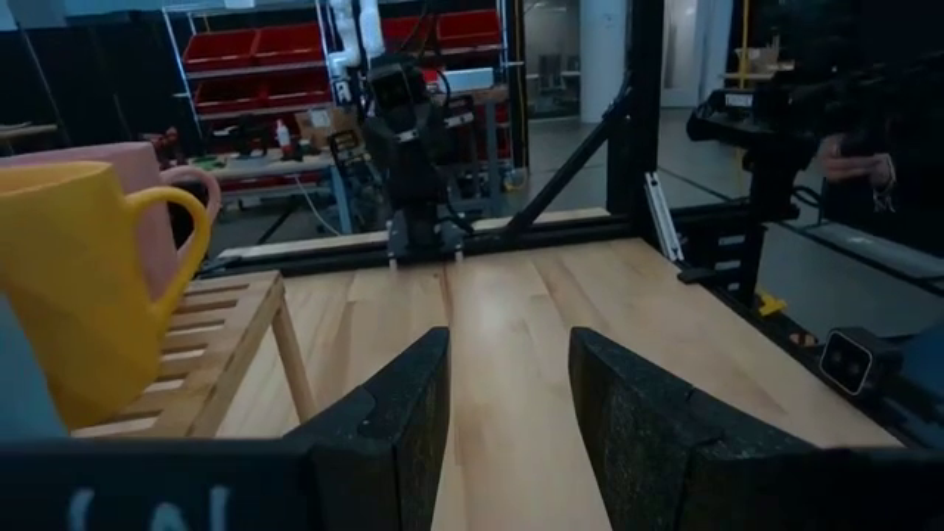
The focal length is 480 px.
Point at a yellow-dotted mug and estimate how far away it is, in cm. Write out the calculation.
Location: (93, 322)
Edges: (104, 162), (104, 419)
Apparent span = 419 - 162 = 257 px
Real span ~ 10.8 cm
Depth = focal length * real span / apparent span = 480 * 10.8 / 257 = 20.2 cm
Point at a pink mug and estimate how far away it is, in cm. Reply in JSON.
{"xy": [133, 157], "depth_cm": 25.9}
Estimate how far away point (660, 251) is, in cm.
74.8
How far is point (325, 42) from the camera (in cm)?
353.5
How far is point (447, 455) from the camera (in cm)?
39.1
